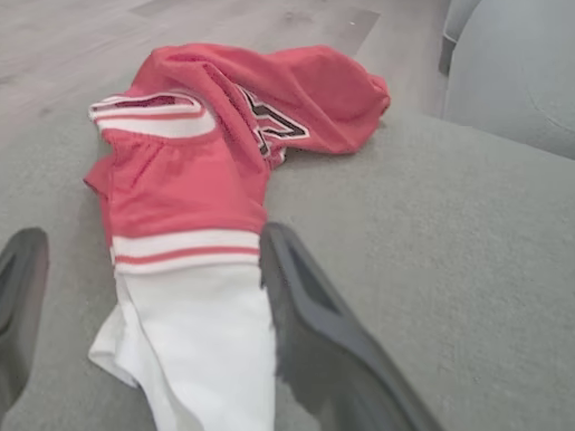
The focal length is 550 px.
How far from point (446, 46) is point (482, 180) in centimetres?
161.4

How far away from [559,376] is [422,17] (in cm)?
254.5

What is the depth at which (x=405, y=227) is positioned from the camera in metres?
0.345

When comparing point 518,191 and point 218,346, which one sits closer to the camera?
point 218,346

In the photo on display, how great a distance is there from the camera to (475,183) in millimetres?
415

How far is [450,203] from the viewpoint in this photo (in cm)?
38.0

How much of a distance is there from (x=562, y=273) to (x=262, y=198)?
17.1 cm

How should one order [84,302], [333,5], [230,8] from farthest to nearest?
[333,5] > [230,8] > [84,302]

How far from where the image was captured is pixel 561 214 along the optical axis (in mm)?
404

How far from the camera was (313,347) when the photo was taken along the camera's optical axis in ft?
0.271

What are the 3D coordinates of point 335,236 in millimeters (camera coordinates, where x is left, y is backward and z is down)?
(-25, -322, 11)

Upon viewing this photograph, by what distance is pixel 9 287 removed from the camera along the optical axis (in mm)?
80

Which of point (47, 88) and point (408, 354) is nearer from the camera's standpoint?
point (408, 354)

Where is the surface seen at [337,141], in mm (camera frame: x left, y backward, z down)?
(-33, -394, -51)

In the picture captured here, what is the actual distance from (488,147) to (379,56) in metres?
1.535

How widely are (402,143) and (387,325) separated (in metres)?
0.208

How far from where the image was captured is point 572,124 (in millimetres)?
732

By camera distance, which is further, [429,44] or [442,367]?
[429,44]

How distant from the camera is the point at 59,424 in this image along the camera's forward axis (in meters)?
0.200

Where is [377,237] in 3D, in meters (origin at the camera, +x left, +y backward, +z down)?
(-0.049, -0.330, 0.012)

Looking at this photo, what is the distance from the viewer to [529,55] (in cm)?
95.2

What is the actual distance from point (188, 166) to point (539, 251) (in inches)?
8.45

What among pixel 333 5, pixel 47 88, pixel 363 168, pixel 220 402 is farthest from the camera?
pixel 333 5
